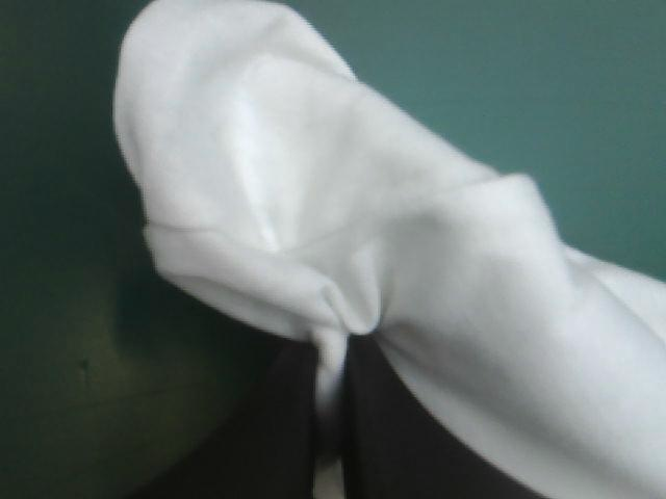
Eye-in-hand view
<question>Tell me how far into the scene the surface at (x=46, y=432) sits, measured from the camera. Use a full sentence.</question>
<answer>The camera sees the surface at (x=46, y=432) at a depth of 131 millimetres.</answer>
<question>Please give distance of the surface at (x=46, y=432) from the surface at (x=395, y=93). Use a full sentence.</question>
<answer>The real-world distance between the surface at (x=46, y=432) and the surface at (x=395, y=93) is approximately 122 millimetres.</answer>
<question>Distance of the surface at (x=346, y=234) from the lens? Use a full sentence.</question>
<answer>Measured from the camera, the surface at (x=346, y=234) is 115 millimetres away.</answer>
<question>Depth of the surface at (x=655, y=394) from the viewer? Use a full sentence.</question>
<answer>Along the camera's viewing axis, the surface at (x=655, y=394) is 107 millimetres out.</answer>
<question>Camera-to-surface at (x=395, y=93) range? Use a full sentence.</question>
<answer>The z-distance from the camera to the surface at (x=395, y=93) is 123 millimetres.</answer>
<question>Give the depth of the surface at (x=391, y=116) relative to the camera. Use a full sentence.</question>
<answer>The camera is separated from the surface at (x=391, y=116) by 116 millimetres.</answer>
